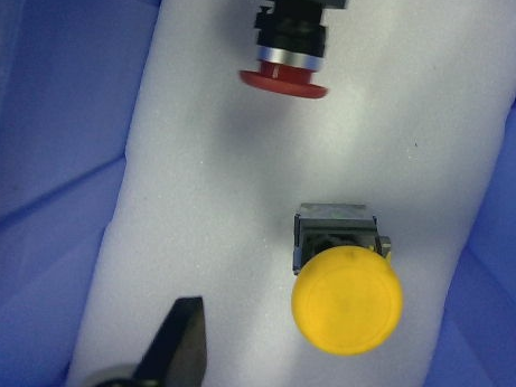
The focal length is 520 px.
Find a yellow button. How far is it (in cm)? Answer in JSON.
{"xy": [347, 302], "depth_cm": 17.7}
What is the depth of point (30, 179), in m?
0.163
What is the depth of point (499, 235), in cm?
22.9
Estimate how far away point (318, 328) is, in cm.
17.7
